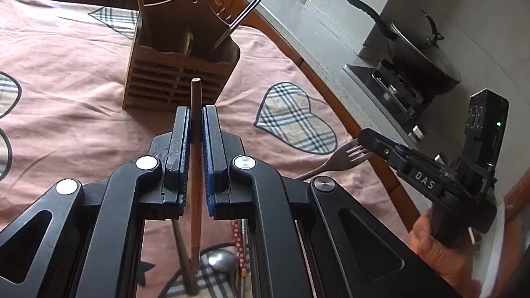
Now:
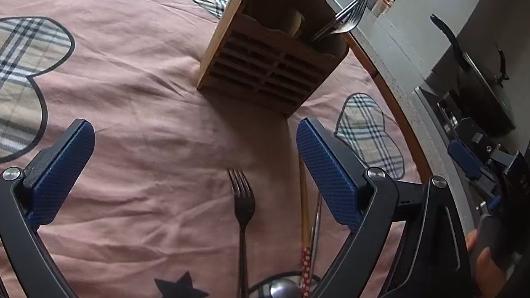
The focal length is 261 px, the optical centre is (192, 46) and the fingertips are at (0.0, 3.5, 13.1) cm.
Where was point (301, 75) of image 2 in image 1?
[203, 83]
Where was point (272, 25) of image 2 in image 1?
[166, 49]
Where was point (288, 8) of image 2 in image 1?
[184, 29]
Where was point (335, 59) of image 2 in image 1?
[229, 65]
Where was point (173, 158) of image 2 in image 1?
[108, 165]
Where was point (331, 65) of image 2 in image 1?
[227, 70]
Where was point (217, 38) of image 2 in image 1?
[128, 65]
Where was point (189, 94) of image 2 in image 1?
[116, 114]
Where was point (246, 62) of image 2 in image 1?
[154, 81]
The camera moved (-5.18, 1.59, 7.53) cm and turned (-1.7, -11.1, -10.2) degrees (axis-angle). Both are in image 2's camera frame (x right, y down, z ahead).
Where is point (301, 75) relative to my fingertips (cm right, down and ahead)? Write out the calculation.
Match in image 1: (203, 83)
Lens distortion: too large to triangulate
Depth ≈ 29.5 cm
Right of the camera ≈ 13.2 cm
Down from the camera ≈ 3.5 cm
From the fingertips = (right, down, depth) - fingertips = (13.2, 3.5, 29.5) - (0.0, 3.5, 13.1) = (13.2, 0.0, 16.4) cm
Would closing now pinch that exact spot? no
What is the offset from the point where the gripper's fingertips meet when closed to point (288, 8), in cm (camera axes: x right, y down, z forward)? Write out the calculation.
Match in image 1: (184, 29)
Lens distortion: too large to triangulate
Depth ≈ 30.5 cm
Right of the camera ≈ 11.9 cm
Down from the camera ≈ -4.7 cm
From the fingertips = (right, down, depth) - fingertips = (11.9, -4.7, 30.5) - (0.0, 3.5, 13.1) = (11.9, -8.2, 17.4) cm
Would closing now pinch that exact spot? no
